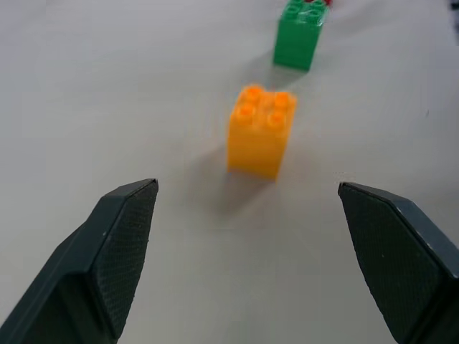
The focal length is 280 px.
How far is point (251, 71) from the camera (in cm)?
22.3
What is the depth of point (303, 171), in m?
0.17
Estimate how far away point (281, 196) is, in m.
0.16
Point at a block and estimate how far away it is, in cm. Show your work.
Position in the image: (262, 116)
Opposite edges: (248, 173), (268, 91)
Size in pixels = √((268 - 248)² + (173 - 91)²) = 84 px
Real size ≈ 4.8 cm
Depth = focal length · real size / size in pixels = 280 · 4.8 / 84 = 16.0 cm
